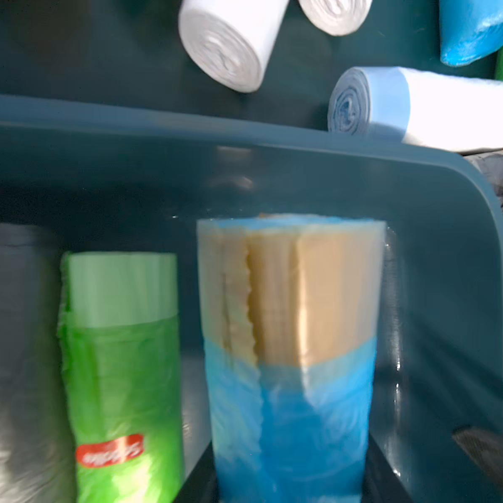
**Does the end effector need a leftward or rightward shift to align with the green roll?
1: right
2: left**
2: left

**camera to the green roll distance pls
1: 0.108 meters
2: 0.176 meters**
1: 0.108 meters

